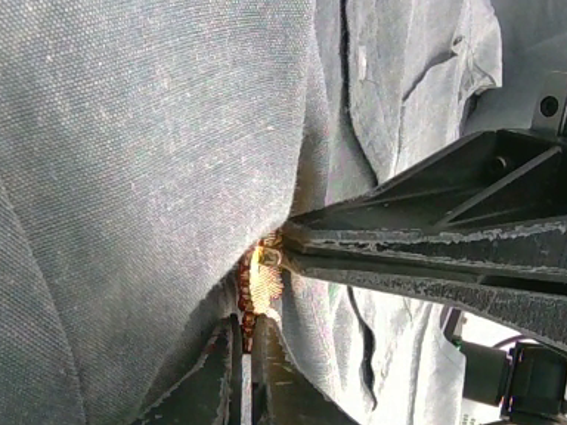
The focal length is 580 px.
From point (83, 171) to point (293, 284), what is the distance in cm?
9.3

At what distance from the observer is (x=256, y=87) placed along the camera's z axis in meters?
0.11

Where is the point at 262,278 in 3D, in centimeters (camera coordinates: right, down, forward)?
(-0.5, 1.6, 14.3)

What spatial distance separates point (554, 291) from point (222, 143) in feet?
0.28

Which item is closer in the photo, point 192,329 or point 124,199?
point 124,199

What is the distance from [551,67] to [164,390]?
44.6 cm

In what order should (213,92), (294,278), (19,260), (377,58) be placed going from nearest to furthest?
(19,260) → (213,92) → (294,278) → (377,58)

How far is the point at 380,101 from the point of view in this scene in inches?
9.10

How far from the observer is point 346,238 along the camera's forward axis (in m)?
0.14

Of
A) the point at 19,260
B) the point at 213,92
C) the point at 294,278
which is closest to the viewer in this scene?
the point at 19,260

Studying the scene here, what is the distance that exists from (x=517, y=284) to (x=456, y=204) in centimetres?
3.2

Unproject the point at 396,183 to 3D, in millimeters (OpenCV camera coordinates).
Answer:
(31, -8, 164)

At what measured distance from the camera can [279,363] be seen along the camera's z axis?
107 millimetres

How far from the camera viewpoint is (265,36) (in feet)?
0.36

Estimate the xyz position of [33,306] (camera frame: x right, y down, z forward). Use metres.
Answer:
(-0.035, 0.013, 0.079)

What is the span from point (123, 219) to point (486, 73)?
376 mm

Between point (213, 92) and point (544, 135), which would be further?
point (544, 135)

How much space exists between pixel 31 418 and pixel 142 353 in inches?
0.89

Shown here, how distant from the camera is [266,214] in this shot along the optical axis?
0.12 metres

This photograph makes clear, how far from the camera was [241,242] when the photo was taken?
120 mm

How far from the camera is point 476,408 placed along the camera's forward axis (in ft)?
2.02

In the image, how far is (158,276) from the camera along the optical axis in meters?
0.10

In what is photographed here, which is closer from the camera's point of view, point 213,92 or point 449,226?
point 213,92
